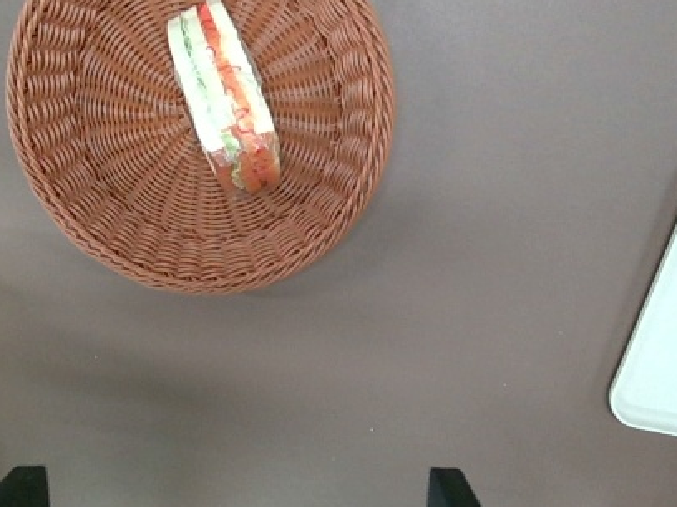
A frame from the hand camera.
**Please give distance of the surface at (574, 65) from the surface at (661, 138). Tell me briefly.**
Estimated: 0.097 m.

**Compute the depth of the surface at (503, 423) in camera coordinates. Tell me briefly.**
Maybe 0.626 m.

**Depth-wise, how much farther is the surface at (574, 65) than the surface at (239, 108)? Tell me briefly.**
It's 0.108 m deeper.

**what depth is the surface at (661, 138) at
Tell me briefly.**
The surface at (661, 138) sits about 0.552 m away.

